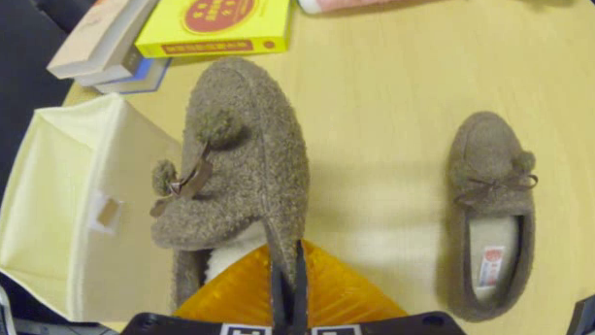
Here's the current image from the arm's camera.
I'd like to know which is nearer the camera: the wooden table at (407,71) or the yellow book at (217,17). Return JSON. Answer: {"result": "wooden table"}
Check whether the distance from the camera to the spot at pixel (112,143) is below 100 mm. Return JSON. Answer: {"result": false}
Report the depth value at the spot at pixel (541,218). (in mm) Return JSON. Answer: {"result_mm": 263}
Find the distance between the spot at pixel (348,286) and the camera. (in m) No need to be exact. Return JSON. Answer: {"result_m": 0.11}
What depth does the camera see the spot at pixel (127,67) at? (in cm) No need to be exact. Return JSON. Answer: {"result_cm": 46}
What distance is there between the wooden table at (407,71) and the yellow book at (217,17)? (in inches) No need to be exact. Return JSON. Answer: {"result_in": 12}
